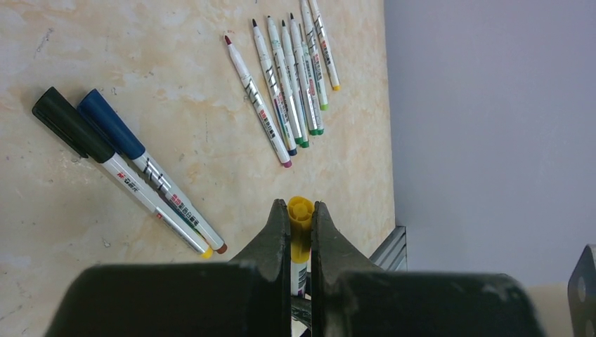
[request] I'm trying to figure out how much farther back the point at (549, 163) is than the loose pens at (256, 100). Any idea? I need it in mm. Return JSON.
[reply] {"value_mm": 292}
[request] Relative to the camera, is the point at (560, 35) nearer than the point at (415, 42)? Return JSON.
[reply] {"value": true}
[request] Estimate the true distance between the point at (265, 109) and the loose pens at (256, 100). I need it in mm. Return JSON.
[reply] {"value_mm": 12}
